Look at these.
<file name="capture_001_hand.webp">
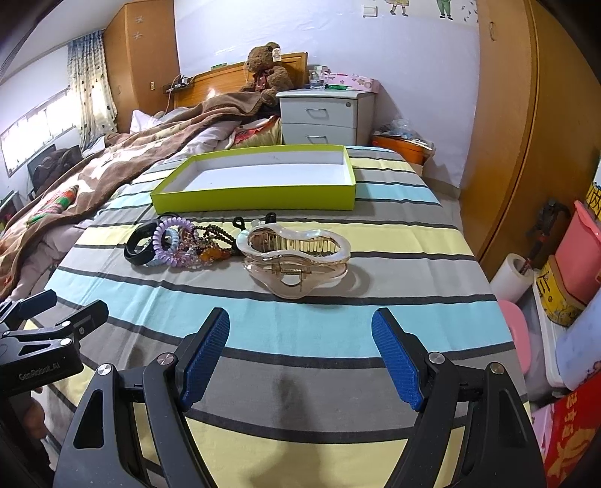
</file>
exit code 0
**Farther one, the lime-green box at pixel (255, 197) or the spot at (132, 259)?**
The lime-green box at pixel (255, 197).

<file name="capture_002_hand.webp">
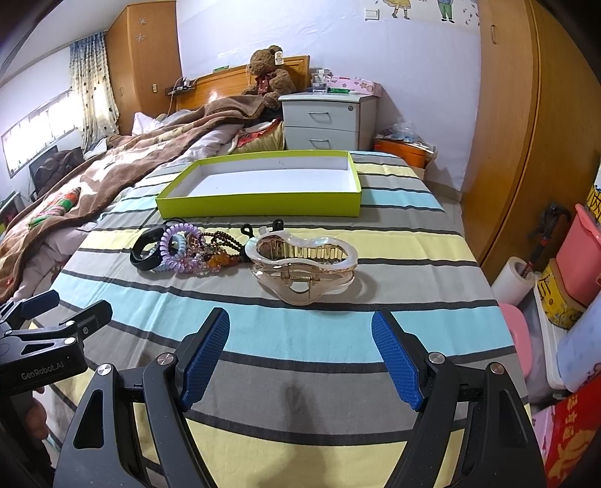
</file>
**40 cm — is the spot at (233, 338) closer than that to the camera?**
Yep.

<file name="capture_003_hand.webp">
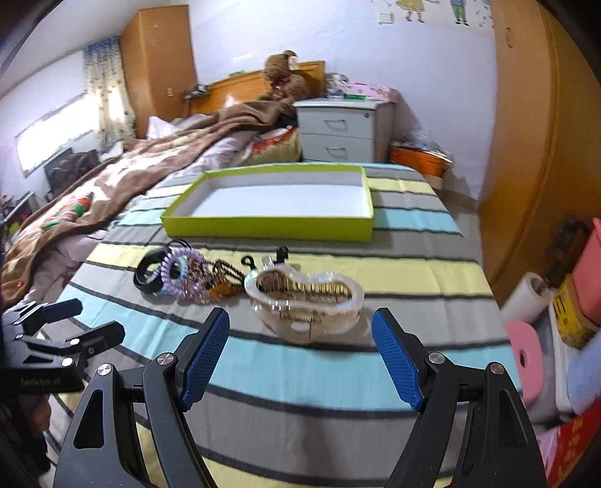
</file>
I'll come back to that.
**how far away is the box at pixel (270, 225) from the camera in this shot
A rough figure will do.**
26 cm.

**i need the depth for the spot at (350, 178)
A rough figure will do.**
35 cm.

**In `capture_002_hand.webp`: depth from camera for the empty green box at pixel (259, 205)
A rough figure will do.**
27 cm.

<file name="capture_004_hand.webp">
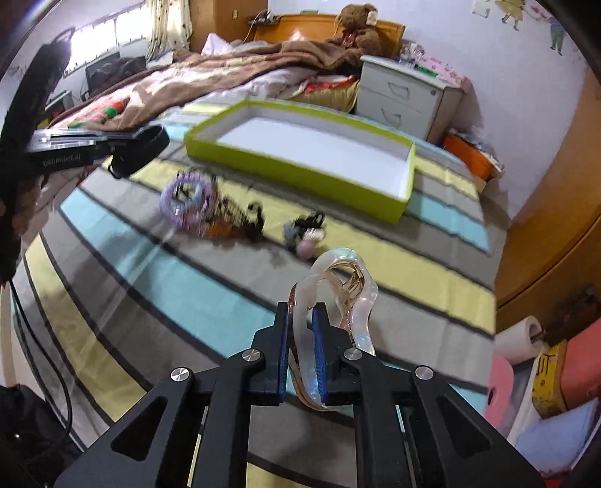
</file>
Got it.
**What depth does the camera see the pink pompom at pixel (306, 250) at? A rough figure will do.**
18 cm.

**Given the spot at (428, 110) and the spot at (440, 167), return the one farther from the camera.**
The spot at (428, 110).

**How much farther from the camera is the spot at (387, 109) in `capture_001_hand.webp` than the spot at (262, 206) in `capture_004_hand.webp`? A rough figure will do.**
91 cm.

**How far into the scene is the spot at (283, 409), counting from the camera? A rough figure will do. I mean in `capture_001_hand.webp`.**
12 cm.

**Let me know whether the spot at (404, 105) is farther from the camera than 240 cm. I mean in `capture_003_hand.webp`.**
Nope.

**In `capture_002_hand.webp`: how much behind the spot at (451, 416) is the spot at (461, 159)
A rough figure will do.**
104 cm.

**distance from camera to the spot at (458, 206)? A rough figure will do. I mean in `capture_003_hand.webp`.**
120 cm.

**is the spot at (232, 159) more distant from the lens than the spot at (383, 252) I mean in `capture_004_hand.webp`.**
Yep.

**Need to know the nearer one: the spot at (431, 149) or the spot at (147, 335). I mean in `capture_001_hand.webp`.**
The spot at (147, 335).

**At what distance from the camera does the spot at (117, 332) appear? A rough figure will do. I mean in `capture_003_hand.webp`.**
13 cm.

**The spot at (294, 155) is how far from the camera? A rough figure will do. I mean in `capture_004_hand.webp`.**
27 cm.

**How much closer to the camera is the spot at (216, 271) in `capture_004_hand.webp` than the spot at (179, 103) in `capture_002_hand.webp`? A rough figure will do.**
155 cm.

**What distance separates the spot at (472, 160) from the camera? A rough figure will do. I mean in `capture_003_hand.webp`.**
101 cm.

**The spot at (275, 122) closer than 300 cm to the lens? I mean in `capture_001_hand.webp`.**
Yep.

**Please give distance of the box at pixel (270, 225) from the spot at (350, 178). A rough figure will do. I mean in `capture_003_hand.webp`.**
17 cm.

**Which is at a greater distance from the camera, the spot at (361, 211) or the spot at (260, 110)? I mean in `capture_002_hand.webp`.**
The spot at (260, 110).

